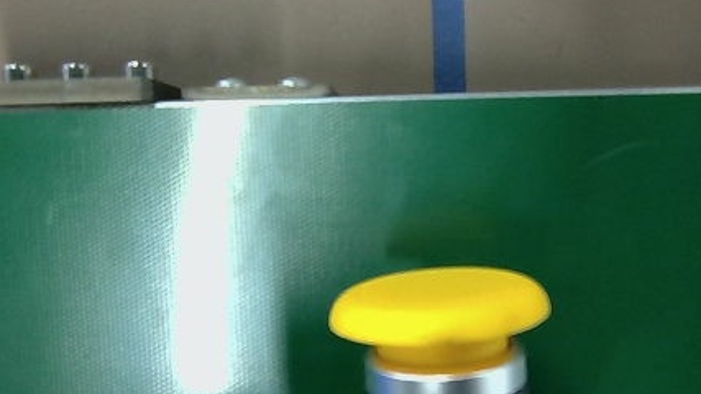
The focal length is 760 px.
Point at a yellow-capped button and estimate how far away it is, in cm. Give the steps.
Position in the image: (432, 320)
Edges: (330, 320), (542, 320)
Size in the image = 542 − 330 = 212 px
True size ≈ 4.2 cm
Depth = focal length × true size / size in the image = 760 × 4.2 / 212 = 15.1 cm
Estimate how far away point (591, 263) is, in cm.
17.2
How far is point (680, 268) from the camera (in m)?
0.17
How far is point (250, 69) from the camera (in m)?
0.24
